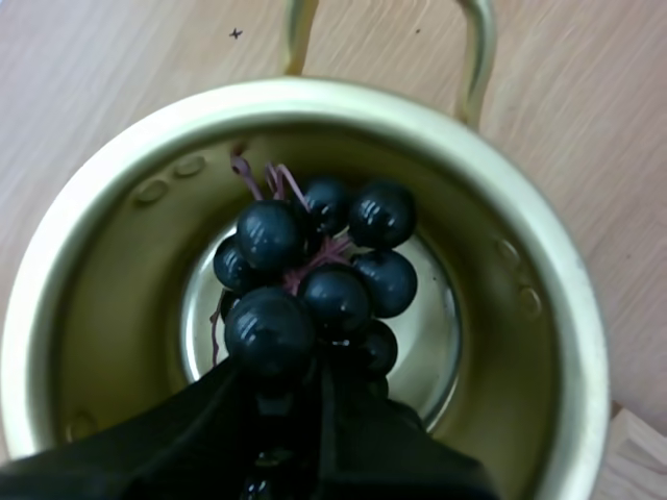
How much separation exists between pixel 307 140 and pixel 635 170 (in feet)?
0.469

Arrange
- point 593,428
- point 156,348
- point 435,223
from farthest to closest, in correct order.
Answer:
point 156,348
point 435,223
point 593,428

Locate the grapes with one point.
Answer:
[313,280]

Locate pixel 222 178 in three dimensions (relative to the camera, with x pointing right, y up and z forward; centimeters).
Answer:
(-3.8, 2.5, 13.5)

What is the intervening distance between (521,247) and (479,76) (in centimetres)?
4.5

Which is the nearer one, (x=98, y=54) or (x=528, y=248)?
(x=528, y=248)

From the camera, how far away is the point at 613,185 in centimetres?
16.9

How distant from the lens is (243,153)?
0.122 m

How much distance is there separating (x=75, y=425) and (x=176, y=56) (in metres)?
0.153

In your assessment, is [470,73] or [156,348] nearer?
[470,73]

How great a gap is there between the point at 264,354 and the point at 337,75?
131 millimetres

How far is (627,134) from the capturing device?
16.8 centimetres

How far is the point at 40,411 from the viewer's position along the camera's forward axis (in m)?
0.114

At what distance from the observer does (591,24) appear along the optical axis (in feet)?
0.551

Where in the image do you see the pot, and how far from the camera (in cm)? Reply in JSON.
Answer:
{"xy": [95, 270], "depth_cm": 12.5}

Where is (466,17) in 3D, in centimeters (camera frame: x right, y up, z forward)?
(5.5, 10.1, 17.2)

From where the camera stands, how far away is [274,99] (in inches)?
4.12

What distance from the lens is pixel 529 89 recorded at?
17.0cm

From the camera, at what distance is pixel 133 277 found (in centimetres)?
14.5
